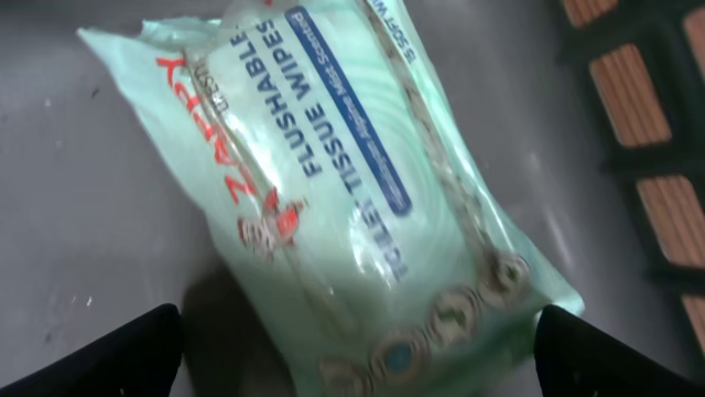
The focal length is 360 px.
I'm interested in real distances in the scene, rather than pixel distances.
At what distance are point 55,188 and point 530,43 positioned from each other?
0.457 ft

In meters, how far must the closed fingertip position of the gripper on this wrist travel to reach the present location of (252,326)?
0.028

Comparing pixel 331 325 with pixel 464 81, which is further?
pixel 464 81

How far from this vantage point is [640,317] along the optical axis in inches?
4.22

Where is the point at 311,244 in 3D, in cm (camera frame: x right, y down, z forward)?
(-0.9, 0.9, 7.2)

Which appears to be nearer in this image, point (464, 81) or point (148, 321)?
point (148, 321)

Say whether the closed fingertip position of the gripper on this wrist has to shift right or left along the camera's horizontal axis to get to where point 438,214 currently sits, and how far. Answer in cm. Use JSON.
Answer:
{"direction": "right", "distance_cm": 1.9}

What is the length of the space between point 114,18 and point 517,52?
4.47 inches

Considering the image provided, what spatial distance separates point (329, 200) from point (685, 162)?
83 mm

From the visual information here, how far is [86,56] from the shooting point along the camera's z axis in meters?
0.095

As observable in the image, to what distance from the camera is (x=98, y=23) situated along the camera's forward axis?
94 millimetres

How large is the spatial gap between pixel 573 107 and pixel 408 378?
0.086 meters

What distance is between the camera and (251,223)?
7.3cm

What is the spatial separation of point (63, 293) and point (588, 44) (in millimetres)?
153

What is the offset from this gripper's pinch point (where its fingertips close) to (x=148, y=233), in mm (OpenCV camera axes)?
(-55, -25, 2)

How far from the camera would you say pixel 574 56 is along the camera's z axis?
0.097 m

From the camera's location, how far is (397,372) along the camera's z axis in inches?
3.04

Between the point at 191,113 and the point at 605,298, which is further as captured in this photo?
the point at 605,298

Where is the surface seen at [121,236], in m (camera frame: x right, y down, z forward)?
(-0.063, 0.010, 0.097)

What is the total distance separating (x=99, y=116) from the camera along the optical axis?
96mm

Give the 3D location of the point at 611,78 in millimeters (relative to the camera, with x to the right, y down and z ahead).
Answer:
(65, -31, 90)

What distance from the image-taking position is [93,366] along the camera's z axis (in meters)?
0.068

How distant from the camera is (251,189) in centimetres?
7.1

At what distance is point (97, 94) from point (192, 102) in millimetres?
47
